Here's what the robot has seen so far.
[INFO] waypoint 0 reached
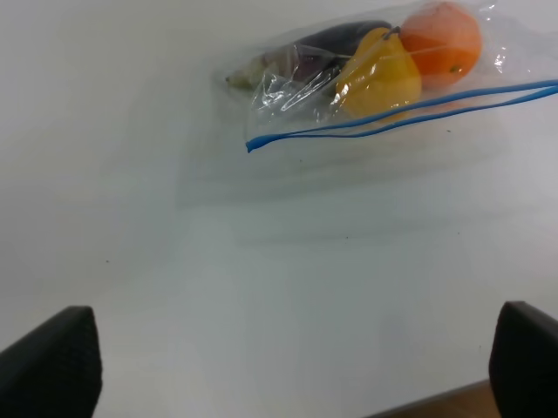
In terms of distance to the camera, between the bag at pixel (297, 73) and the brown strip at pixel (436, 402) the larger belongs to the bag.
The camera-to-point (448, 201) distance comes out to 43.7cm.
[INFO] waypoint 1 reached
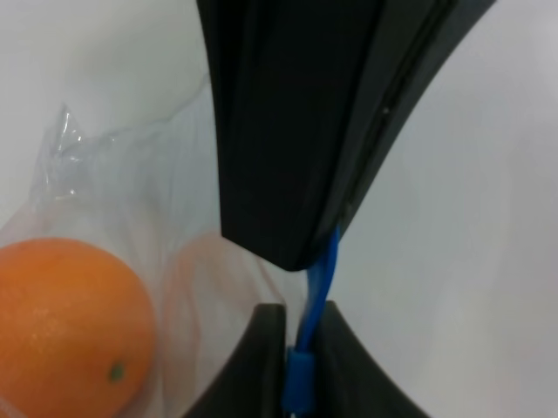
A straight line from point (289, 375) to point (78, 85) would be 24.7cm long.
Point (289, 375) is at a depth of 10.2cm.
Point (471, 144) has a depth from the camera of 18.7cm.
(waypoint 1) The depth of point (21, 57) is 33.0cm.
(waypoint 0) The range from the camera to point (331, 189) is 43.8cm.
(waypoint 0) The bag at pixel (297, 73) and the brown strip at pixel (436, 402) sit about 32.3cm from each other.
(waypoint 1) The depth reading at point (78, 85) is 29.5cm.
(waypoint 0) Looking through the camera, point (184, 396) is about 32.8cm away.
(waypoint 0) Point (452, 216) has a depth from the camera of 42.7cm.
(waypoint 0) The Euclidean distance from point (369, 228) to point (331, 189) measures 4.8cm.
